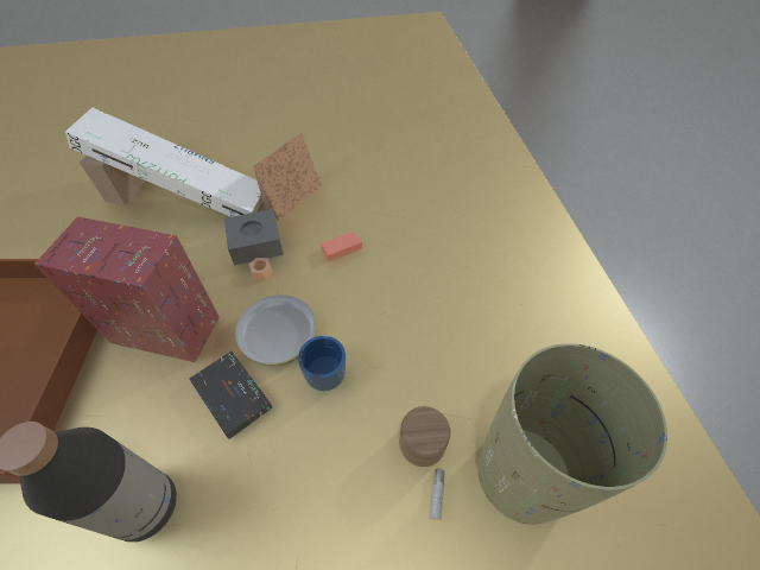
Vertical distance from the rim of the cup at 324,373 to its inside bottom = 3.6cm
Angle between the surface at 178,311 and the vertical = 0°
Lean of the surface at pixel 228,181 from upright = 70°
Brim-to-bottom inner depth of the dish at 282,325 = 1.1cm
